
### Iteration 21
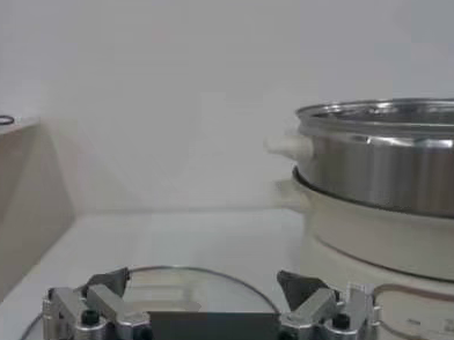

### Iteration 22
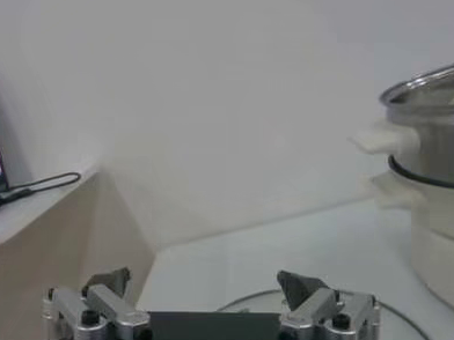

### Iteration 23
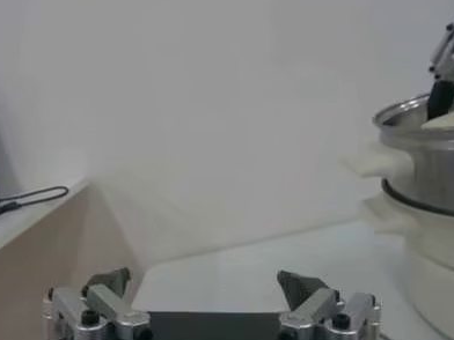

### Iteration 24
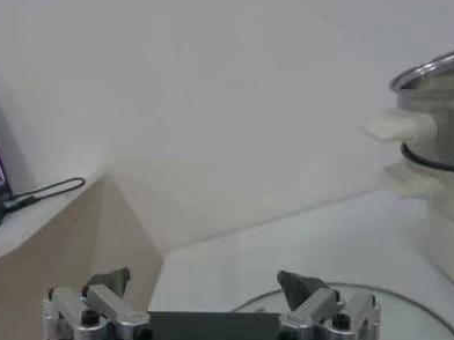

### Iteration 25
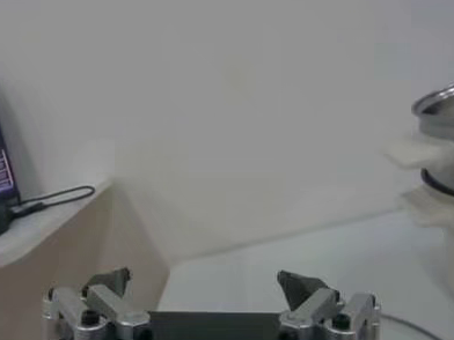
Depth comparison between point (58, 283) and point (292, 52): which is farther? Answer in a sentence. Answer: Between point (58, 283) and point (292, 52), the more distant from the lens is point (58, 283).
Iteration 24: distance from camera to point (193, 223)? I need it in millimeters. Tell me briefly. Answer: Point (193, 223) lies at roughly 736 mm from the camera.
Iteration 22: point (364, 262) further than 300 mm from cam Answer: Yes.
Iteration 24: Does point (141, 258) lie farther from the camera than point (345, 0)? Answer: Yes.
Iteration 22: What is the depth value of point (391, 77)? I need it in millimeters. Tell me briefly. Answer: The camera is separated from point (391, 77) by 668 mm.
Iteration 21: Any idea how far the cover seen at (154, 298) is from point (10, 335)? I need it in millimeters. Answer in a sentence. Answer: In the real scene, the cover seen at (154, 298) and point (10, 335) are separated by 169 mm, point to point.
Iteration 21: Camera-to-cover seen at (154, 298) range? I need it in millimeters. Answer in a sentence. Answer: The cover seen at (154, 298) lies at roughly 468 mm from the camera.
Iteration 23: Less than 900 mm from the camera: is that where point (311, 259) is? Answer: Yes.
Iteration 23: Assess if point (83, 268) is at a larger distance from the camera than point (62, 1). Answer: Yes.
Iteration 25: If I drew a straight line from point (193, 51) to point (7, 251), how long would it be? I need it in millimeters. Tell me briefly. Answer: The Euclidean distance from point (193, 51) to point (7, 251) measures 432 mm.
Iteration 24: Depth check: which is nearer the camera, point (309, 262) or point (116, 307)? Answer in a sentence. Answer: Of point (309, 262) and point (116, 307), the lower depth value goes to point (116, 307).
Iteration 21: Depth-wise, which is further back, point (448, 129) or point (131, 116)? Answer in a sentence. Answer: Of point (448, 129) and point (131, 116), the more remote from the camera is point (131, 116).
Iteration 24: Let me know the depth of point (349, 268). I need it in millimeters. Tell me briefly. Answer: Point (349, 268) has a depth from the camera of 512 mm.
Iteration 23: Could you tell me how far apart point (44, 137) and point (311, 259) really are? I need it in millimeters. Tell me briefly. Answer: Point (44, 137) and point (311, 259) are 527 mm apart.
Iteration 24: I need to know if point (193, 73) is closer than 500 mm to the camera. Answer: No.
